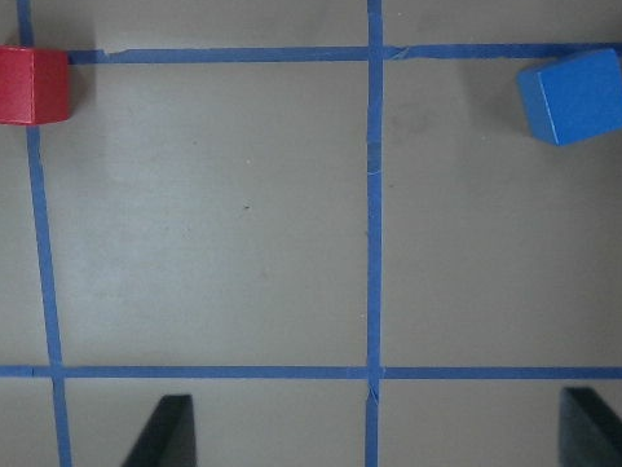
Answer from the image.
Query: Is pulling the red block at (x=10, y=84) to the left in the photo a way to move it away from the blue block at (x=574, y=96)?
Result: yes
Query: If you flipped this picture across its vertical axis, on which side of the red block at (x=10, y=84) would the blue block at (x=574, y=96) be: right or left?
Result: left
